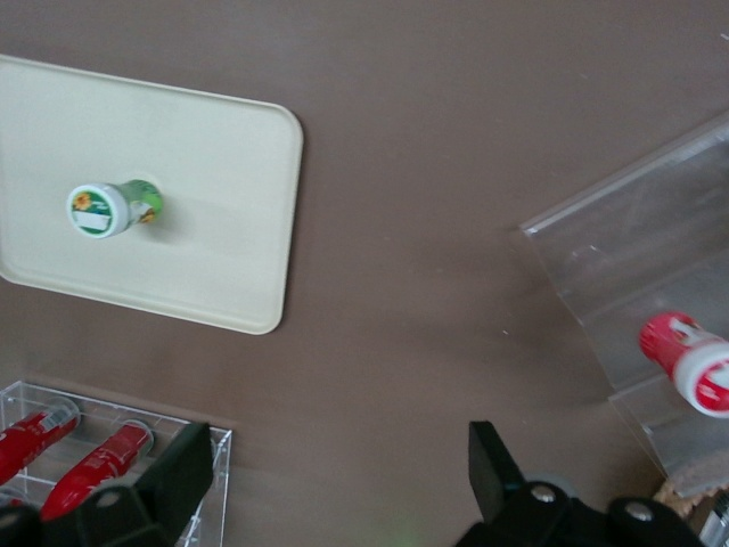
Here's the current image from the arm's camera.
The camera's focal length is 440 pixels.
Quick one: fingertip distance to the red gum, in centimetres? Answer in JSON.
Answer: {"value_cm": 30.2}
